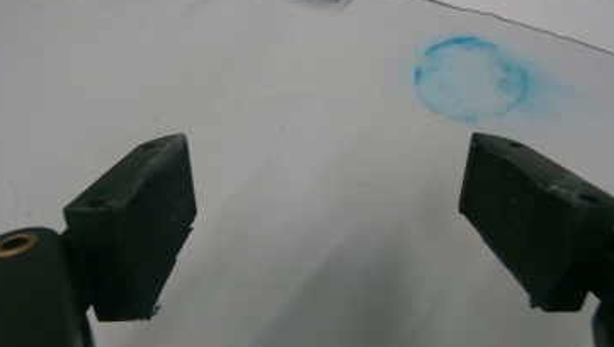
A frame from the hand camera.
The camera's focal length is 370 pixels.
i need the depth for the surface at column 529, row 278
3.0 in

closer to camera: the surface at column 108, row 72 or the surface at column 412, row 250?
the surface at column 412, row 250

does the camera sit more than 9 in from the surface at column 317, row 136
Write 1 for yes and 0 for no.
0

